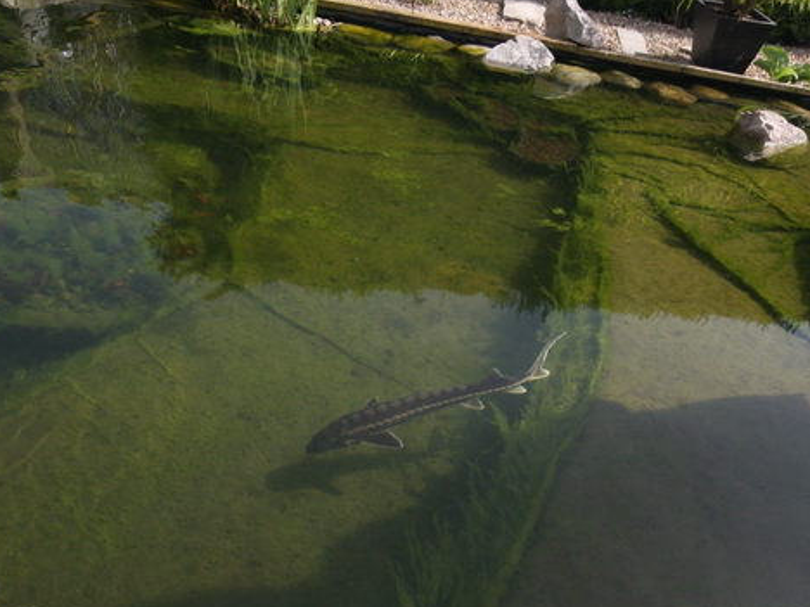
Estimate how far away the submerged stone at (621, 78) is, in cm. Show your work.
Edges: (600, 74), (642, 85)
Physical span ≈ 40.5 cm
Span in pixels = √((642 − 600)² + (85 − 74)²) = 43 px
Focal length ≈ 720 px
Distance from the camera = focal length × physical span / span in pixels = 720 × 40.5 / 43 = 678.1 cm
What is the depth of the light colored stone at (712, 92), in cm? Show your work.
Edges: (691, 89), (729, 98)
Physical span ≈ 37.2 cm
Span in pixels = √((729 − 691)² + (98 − 89)²) = 39 px
Distance from the camera = focal length × physical span / span in pixels = 720 × 37.2 / 39 = 686.8 cm
